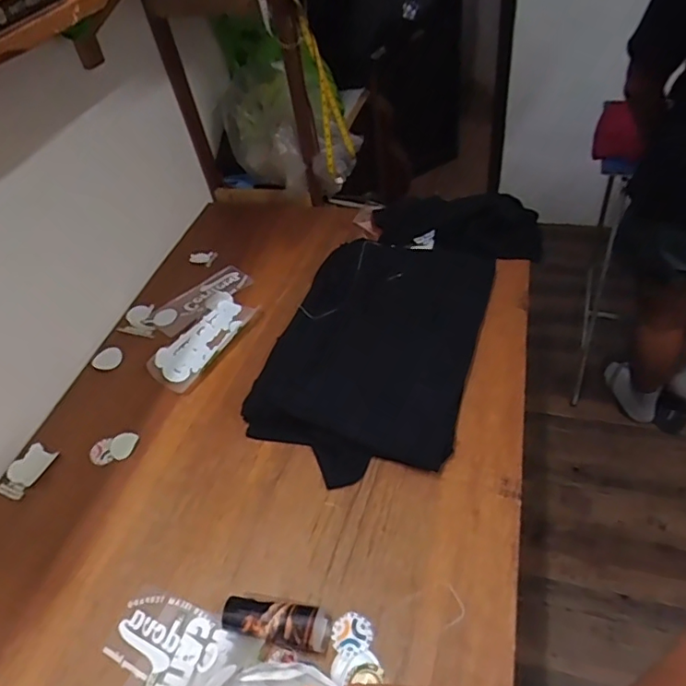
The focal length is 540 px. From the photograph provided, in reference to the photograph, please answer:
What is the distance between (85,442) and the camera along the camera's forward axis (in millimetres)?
1030

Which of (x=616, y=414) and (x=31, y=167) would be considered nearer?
(x=31, y=167)

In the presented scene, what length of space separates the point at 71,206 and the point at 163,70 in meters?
0.390

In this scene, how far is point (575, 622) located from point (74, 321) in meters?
1.442

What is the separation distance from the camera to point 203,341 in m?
1.172

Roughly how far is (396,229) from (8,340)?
932mm

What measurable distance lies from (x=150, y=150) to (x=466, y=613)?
1.240 meters

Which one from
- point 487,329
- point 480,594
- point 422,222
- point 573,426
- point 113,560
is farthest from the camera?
point 573,426

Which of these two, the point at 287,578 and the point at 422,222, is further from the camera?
the point at 422,222

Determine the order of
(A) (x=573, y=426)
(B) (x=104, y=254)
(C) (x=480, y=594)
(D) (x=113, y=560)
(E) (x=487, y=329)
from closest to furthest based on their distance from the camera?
(C) (x=480, y=594), (D) (x=113, y=560), (E) (x=487, y=329), (B) (x=104, y=254), (A) (x=573, y=426)

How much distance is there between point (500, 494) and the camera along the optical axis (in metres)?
0.864

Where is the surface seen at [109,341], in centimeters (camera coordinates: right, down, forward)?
(-51.6, -0.3, 120.1)

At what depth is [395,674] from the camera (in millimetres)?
713

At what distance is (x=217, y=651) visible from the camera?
0.747 meters

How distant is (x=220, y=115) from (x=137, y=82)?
222mm

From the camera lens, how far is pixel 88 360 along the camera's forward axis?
1.163 m

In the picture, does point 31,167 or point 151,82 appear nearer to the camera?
point 31,167

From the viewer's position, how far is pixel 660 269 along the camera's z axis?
1.303 meters

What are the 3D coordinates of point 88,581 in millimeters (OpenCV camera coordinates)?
(-388, 364, 832)

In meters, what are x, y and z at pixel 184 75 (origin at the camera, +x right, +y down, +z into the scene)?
(-0.389, -0.659, 1.339)

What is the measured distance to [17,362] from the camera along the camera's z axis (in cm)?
105.1

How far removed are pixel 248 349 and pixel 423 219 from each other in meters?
0.623

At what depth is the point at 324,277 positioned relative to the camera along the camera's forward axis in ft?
3.812
